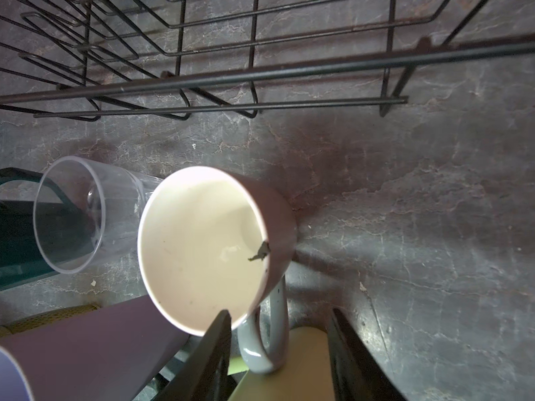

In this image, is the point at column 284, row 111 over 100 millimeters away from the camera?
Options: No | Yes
Yes

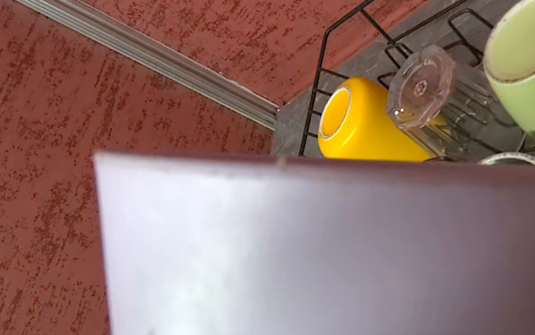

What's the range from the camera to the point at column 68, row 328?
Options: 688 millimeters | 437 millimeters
688 millimeters

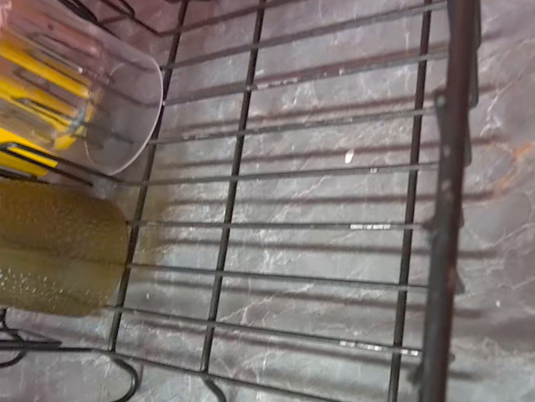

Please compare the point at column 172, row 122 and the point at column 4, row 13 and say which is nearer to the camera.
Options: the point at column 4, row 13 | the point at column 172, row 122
the point at column 4, row 13

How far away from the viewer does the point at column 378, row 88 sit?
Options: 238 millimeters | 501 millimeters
238 millimeters

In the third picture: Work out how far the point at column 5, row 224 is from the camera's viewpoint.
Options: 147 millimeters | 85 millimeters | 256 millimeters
256 millimeters

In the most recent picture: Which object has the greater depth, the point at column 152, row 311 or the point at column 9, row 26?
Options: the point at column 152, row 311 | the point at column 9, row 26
the point at column 152, row 311

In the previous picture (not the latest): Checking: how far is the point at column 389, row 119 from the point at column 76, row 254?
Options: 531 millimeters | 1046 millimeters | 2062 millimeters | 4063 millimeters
531 millimeters

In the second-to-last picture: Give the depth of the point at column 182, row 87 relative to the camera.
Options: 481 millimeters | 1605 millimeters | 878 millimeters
878 millimeters

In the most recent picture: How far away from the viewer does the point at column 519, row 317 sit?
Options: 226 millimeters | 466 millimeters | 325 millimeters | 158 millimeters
158 millimeters

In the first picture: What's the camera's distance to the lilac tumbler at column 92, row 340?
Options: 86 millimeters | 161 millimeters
161 millimeters

